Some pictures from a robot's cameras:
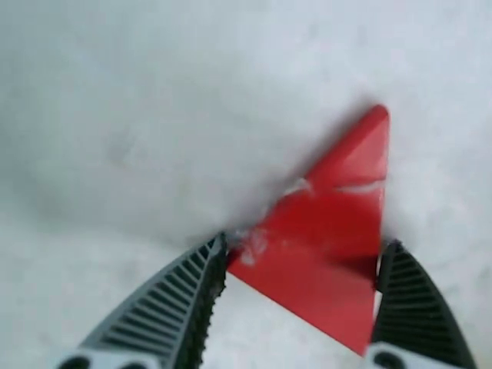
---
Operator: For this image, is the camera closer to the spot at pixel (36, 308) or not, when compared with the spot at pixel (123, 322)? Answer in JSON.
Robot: {"answer": false}
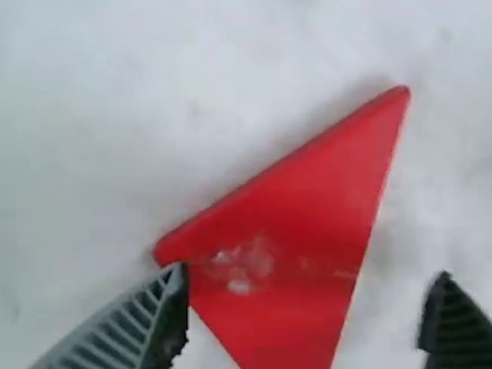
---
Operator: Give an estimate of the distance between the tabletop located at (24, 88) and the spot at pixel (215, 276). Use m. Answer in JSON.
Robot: {"answer_m": 0.062}
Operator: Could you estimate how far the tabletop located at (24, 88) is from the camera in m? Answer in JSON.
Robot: {"answer_m": 0.115}
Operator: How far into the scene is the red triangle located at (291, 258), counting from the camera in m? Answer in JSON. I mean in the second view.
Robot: {"answer_m": 0.121}
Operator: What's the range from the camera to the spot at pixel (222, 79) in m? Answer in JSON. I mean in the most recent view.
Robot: {"answer_m": 0.116}
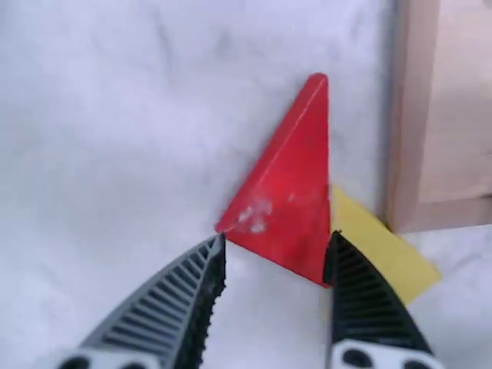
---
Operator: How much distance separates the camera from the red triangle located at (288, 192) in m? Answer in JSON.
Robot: {"answer_m": 0.135}
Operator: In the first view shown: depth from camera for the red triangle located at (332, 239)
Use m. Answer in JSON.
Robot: {"answer_m": 0.111}
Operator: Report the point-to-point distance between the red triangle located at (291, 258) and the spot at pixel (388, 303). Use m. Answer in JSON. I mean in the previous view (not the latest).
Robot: {"answer_m": 0.032}
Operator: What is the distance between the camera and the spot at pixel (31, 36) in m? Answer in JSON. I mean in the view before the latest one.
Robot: {"answer_m": 0.112}
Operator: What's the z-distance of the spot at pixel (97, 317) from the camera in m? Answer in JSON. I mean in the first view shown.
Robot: {"answer_m": 0.131}
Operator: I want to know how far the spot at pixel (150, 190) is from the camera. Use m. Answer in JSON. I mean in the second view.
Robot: {"answer_m": 0.123}
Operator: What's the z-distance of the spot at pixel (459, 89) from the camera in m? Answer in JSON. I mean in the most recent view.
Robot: {"answer_m": 0.130}
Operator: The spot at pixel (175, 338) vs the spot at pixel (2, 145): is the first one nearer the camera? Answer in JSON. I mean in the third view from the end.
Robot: {"answer": true}
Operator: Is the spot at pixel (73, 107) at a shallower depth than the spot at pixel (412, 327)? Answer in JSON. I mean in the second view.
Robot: {"answer": true}
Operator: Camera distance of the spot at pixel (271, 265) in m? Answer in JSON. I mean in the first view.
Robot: {"answer_m": 0.116}
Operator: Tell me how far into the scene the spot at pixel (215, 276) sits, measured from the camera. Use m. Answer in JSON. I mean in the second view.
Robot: {"answer_m": 0.122}
